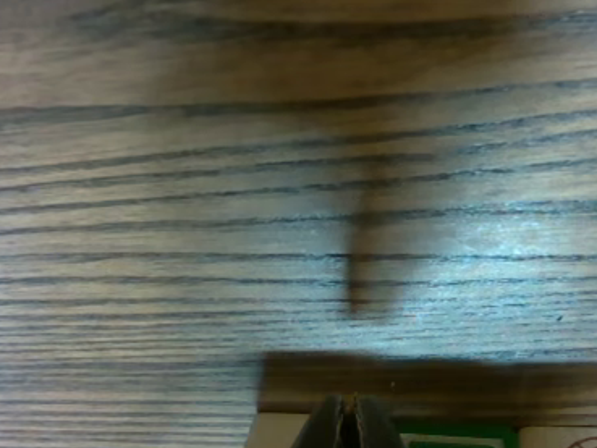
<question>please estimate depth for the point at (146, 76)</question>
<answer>0.087 m</answer>
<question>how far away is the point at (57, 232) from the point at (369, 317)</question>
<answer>0.064 m</answer>
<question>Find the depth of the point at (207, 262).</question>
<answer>0.105 m</answer>
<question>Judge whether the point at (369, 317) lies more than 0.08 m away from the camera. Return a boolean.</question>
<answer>true</answer>
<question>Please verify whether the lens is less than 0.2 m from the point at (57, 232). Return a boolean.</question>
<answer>true</answer>
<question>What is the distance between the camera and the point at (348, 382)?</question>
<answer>0.116 m</answer>
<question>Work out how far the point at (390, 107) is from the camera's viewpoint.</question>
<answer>0.082 m</answer>
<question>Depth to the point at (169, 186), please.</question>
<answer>0.097 m</answer>
